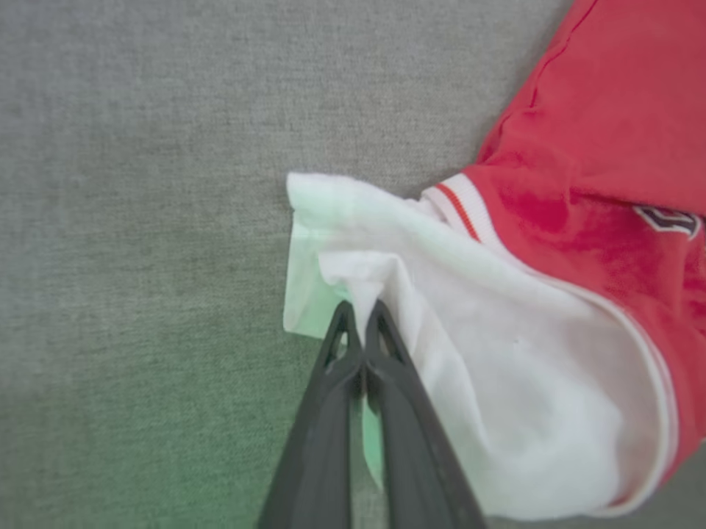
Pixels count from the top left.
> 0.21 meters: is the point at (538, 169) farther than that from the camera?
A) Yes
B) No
B)
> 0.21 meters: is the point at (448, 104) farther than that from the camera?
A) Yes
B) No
B)
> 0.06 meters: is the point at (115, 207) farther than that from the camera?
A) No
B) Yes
B)
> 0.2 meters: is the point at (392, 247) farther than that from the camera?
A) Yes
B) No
B)
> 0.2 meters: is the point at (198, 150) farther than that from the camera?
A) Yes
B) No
B)
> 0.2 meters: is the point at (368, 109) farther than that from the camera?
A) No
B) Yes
A)
